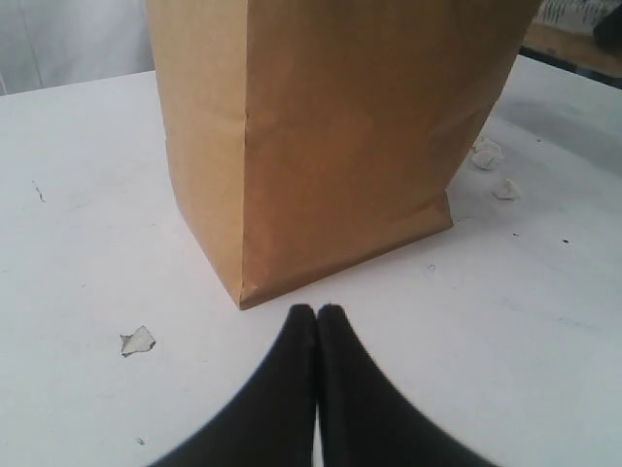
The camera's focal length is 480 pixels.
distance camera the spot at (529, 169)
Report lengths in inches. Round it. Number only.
20
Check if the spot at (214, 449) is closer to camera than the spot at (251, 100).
Yes.
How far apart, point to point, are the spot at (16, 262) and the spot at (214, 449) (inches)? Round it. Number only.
14
